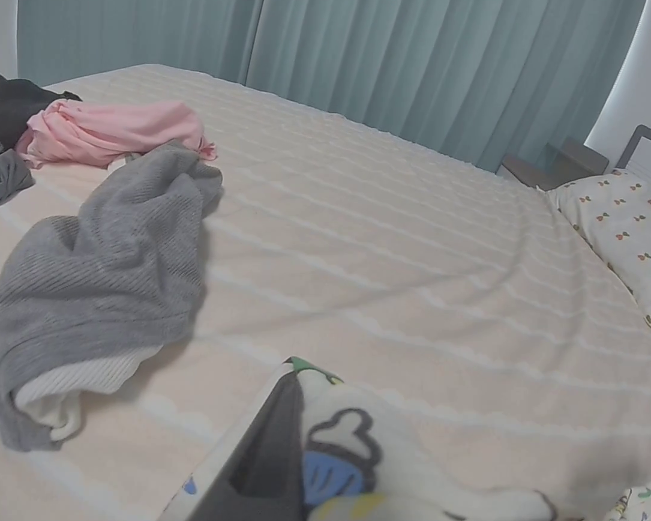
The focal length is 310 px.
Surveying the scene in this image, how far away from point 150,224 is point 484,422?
34.8 centimetres

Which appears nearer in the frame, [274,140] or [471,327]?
[471,327]

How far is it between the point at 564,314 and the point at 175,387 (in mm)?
556

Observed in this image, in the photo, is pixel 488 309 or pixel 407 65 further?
pixel 407 65

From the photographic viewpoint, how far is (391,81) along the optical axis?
118.5 centimetres

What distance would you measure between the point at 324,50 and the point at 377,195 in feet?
3.058

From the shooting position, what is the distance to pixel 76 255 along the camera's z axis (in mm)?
176

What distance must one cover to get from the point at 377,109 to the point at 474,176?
0.582m

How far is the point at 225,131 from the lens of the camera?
0.629 metres

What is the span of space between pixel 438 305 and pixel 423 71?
1.161 meters

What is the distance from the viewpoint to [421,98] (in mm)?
1213

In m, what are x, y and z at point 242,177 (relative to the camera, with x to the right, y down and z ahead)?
(-0.136, -0.134, 0.488)

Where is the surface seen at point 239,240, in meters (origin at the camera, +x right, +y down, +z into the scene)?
(-0.105, -0.023, 0.371)

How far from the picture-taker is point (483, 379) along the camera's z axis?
311 millimetres

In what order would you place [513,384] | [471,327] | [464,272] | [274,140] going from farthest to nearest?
[274,140]
[464,272]
[471,327]
[513,384]

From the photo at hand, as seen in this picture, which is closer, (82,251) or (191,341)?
(82,251)

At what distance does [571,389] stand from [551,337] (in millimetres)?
87

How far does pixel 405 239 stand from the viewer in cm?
49.0

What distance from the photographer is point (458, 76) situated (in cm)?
112.7

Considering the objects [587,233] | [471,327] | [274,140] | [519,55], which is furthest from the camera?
[519,55]

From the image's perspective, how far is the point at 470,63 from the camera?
1.083 m

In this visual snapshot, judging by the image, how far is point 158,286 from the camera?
0.707ft

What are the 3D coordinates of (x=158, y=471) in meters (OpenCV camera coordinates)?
(-0.104, 0.140, 0.167)
